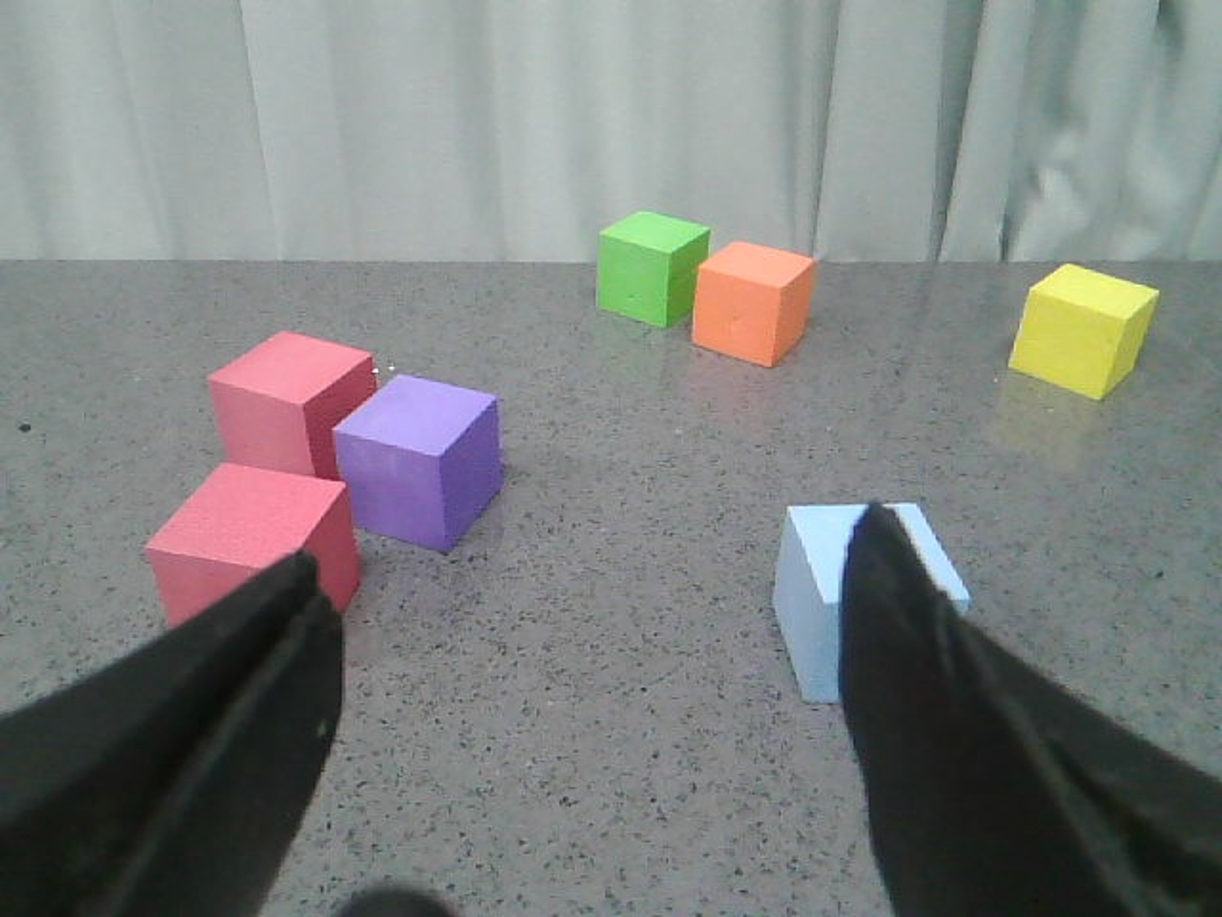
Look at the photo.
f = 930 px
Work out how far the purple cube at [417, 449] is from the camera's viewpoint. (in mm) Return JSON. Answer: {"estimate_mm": 443}
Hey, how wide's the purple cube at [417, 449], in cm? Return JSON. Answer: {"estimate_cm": 9}
